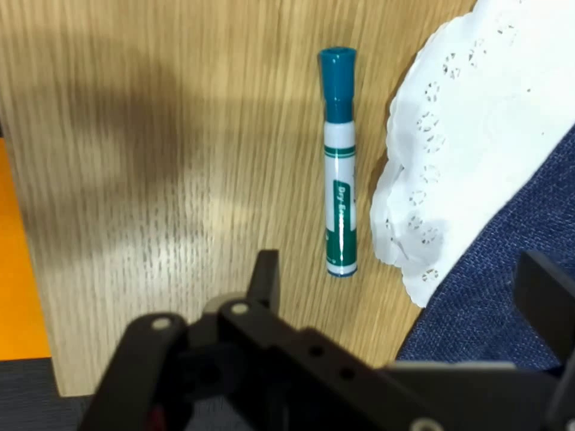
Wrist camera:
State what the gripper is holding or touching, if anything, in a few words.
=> Nothing
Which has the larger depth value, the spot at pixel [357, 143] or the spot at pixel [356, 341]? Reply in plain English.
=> For the spot at pixel [357, 143] versus the spot at pixel [356, 341], the deeper object is the spot at pixel [356, 341].
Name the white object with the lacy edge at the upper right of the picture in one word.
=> Doily
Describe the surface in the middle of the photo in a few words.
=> Light brown wood-grain board
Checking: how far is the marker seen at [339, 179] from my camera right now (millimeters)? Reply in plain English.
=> The marker seen at [339, 179] appears at a camera distance of 230 millimeters.
